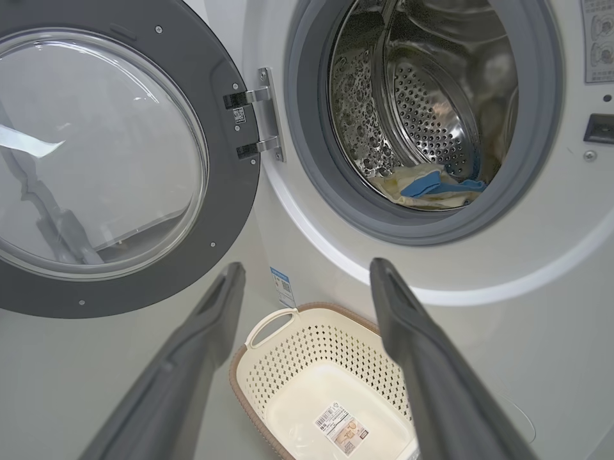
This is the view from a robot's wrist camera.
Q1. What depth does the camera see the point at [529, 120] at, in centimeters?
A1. 25.2 centimeters

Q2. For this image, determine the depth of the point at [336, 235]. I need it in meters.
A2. 0.511 meters

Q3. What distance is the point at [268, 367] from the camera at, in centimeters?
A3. 55.7 centimeters

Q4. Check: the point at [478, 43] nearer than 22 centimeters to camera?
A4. no

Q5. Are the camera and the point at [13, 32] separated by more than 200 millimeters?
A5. yes

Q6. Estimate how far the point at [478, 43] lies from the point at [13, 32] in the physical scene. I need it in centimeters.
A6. 65.5 centimeters

